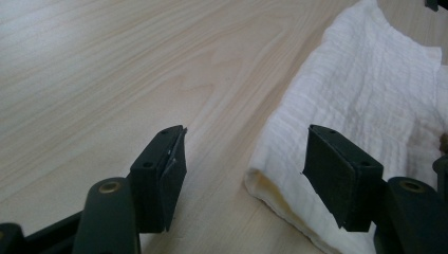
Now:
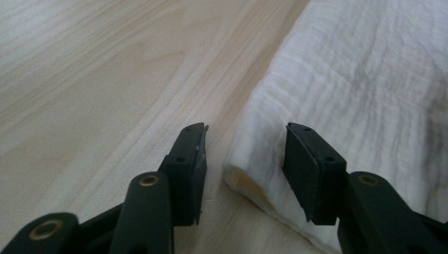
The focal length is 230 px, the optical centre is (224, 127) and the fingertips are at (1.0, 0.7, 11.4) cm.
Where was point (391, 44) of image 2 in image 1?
[376, 90]
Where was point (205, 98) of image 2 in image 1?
[230, 123]
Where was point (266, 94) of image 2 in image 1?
[280, 119]
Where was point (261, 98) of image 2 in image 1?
[276, 122]
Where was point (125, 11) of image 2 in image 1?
[168, 49]
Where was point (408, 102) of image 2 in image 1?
[389, 135]
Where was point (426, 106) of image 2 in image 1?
[404, 140]
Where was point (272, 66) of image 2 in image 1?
[283, 99]
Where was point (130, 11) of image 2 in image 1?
[172, 49]
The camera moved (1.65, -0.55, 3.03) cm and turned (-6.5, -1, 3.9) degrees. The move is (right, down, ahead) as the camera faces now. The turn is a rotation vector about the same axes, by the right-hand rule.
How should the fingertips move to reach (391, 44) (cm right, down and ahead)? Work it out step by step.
Match in image 1: (376, 90)
Lens distortion: small
Without the rotation = (376, 90) rotated by (6.5, 1, -3.9) degrees = (382, 51)
Shift in x = 382 - 391 = -9 px, too small to triangulate
Depth ≈ 18.0 cm
Right of the camera = (x - centre x) · depth / focal length = (391 - 224) · 18.0 / 230 = 13.1 cm
Down from the camera = (y - centre y) · depth / focal length = (44 - 127) · 18.0 / 230 = -6.5 cm
From the fingertips = (right, down, depth) - fingertips = (13.1, -6.5, 18.0) - (1.0, 0.7, 11.4) = (12.1, -7.2, 6.6) cm
Between the fingers? no
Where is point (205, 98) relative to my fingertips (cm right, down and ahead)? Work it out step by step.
Match in image 1: (230, 123)
Lens distortion: small
Without the rotation = (230, 123) rotated by (6.5, 1, -3.9) degrees = (233, 96)
Shift in x = 233 - 205 = 28 px
Pixels from centre = 233 - 224 = 9 px
Depth = (focal length · move right - pixels from centre · move ahead) / shift = (230 · 1.65 - 9 · 3.03) / 28 = (379.5 - 27.27) / 28 = 352.23 / 28 = 12.6 cm
Right of the camera = (x - centre x) · depth / focal length = (205 - 224) · 12.6 / 230 = -1.0 cm
Down from the camera = (y - centre y) · depth / focal length = (98 - 127) · 12.6 / 230 = -1.6 cm
From the fingertips = (right, down, depth) - fingertips = (-1.0, -1.6, 12.6) - (1.0, 0.7, 11.4) = (-2.0, -2.3, 1.2) cm
Between the fingers? no
